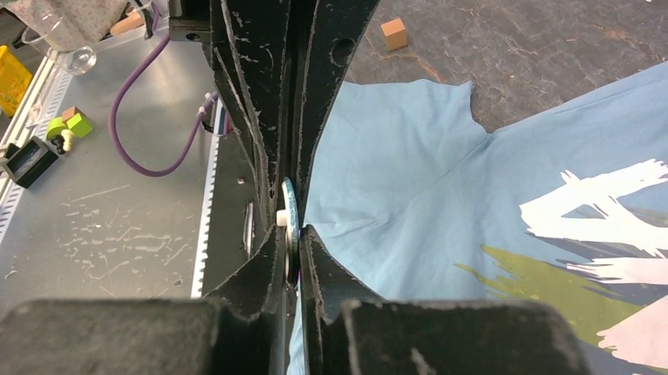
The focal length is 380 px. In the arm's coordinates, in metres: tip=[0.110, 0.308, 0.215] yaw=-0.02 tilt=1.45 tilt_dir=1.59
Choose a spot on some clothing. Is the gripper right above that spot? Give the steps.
Clothing: at (457, 213)
Spot straight below the gripper: (294, 231)
Gap right in the image ≈ 0.088 m
Gap up in the image ≈ 0.096 m
Image right, in the arm's axes = (cos(yaw), sin(yaw)) = (cos(-0.02), sin(-0.02)) = (1.000, -0.020)
Image up, in the arm's axes = (-sin(yaw), cos(yaw)) = (0.020, 1.000)
Move = gap right × image right + gap up × image up = 0.088 × (1.000, -0.020) + 0.096 × (0.020, 1.000) = (0.090, 0.094) m
New position = tip + move = (0.110, 0.308) + (0.090, 0.094) = (0.200, 0.402) m
Distance to move = √(0.090² + 0.094²) = 0.130 m
Lined up (within 0.02 m)? 0.130 ≥ 0.02, so no
